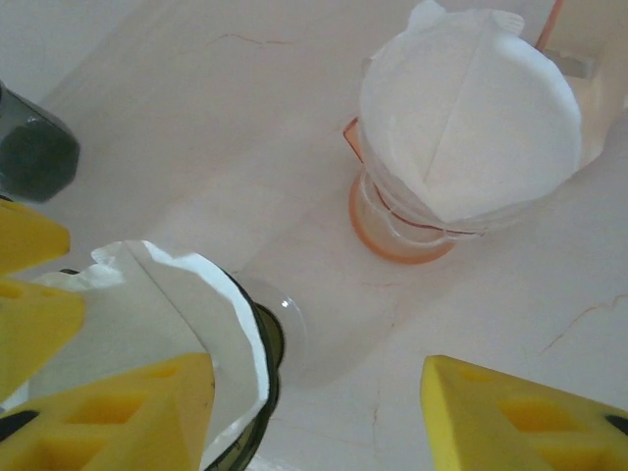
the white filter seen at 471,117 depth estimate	8 inches
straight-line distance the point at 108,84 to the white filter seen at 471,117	15 inches
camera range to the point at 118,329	7 inches
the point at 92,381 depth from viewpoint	7 inches
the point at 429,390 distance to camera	3 inches
